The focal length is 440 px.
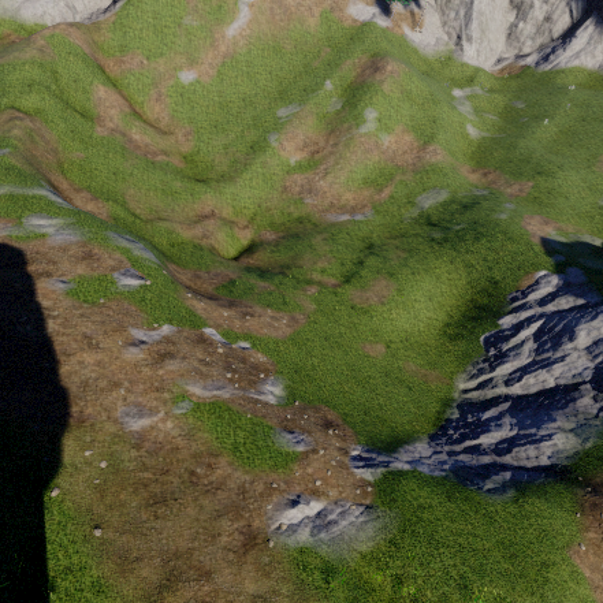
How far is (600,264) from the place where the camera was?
35446 millimetres

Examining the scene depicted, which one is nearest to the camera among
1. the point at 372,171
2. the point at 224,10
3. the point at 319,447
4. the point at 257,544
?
the point at 257,544

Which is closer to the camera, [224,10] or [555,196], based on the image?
[555,196]

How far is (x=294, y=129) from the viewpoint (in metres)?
49.9

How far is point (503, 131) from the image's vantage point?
55.6m

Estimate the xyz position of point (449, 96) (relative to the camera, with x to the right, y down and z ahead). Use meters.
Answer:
(18.11, -24.78, 57.71)

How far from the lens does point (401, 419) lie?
25659 millimetres

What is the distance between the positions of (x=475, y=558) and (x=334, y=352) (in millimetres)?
15395

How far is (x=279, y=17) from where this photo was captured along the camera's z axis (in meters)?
56.4

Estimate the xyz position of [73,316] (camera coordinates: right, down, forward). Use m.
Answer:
(-11.37, 0.85, 21.51)

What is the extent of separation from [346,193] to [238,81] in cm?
1885

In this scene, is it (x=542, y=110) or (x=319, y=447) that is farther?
(x=542, y=110)

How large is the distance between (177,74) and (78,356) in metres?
40.6

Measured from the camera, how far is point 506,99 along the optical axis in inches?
2385

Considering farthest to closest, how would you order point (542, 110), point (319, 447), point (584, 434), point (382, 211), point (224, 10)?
point (542, 110) > point (224, 10) > point (382, 211) > point (584, 434) > point (319, 447)

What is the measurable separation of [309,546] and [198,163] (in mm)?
40714

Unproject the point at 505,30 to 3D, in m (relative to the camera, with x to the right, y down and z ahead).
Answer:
(28.45, -37.33, 66.95)

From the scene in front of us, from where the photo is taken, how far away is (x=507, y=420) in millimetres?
25623

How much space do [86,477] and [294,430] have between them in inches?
362

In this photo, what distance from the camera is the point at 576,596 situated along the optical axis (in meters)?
15.4

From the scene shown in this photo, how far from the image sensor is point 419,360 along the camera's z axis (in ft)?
103

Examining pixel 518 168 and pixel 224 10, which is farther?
pixel 224 10

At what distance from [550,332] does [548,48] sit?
50999 mm
